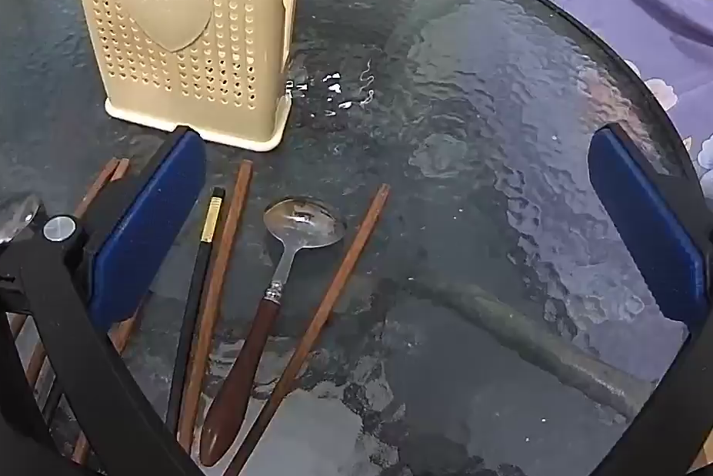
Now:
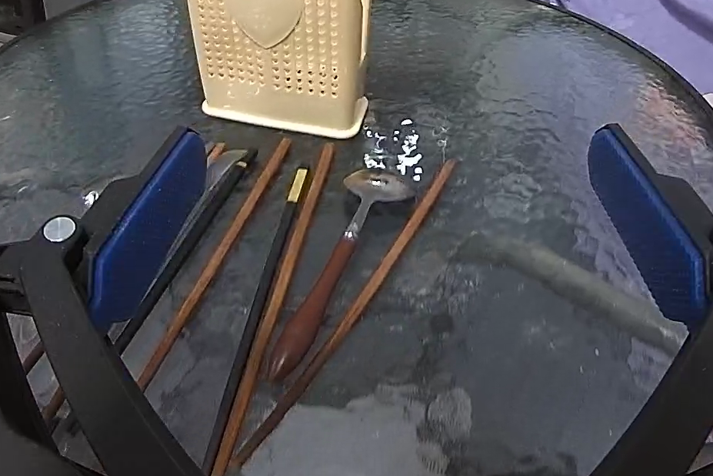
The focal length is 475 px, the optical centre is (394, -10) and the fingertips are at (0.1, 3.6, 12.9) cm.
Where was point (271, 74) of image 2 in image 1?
[178, 79]
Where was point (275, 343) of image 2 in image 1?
[204, 419]
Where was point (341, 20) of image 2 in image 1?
[258, 25]
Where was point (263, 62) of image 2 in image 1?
[168, 66]
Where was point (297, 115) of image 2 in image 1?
[209, 123]
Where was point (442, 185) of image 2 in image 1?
[374, 220]
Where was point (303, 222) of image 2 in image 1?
[220, 266]
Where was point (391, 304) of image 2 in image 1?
[322, 370]
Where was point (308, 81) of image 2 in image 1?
[220, 88]
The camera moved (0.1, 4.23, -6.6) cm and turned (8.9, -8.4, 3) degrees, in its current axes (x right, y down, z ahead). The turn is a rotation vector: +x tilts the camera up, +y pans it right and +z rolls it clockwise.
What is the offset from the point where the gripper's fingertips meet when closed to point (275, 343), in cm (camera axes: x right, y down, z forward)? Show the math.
In image 1: (204, 419)
Lens distortion: too large to triangulate
Depth ≈ 17.0 cm
Right of the camera ≈ -5.5 cm
Down from the camera ≈ 16.4 cm
Offset = (right, down, depth) − fingertips = (-5.5, 16.4, 17.0) − (0.1, 3.6, 12.9) = (-5.6, 12.8, 4.1) cm
Between the fingers? no
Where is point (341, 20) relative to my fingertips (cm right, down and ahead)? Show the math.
In image 1: (258, 25)
Lens distortion: small
Without the rotation = (258, 25) rotated by (-8.9, 8.4, -3) degrees = (332, 104)
Disparity in y = 104 − 20 = 84 px
Pixels from centre = 104 − (-10) = 114 px
Depth = (focal length × move down − pixels from centre × move ahead) ÷ disparity = (475 × 4.23 − 114 × (-6.6)) ÷ 84 = (2009.25 − (-752.4)) ÷ 84 = 2761.65 ÷ 84 = 32.9 cm
Right of the camera = (x − centre x) × depth ÷ focal length = (341 − 394) × 32.9 ÷ 475 = -3.7 cm
Down from the camera = (y − centre y) × depth ÷ focal length = (20 − (-10)) × 32.9 ÷ 475 = 2.1 cm
Offset = (right, down, depth) − fingertips = (-3.7, 2.1, 32.9) − (0.1, 3.6, 12.9) = (-3.8, -1.5, 20.0) cm
Between the fingers? no
